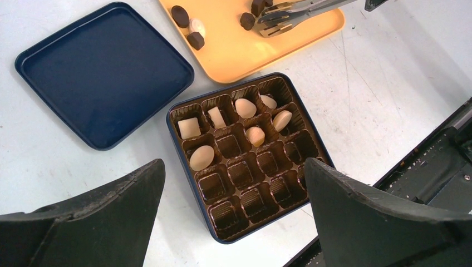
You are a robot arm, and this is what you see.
The sideways correction needed to align the end effector with the dark blue lid seen at x=105, y=72 is 0.194 meters left.
Depth-wise, along the approach, the dark blue lid seen at x=105, y=72 lies in front of the fingers by 0.216 meters.
Straight-line range from the fingertips to the brown gridded insert seen at x=251, y=187: 0.180 meters.
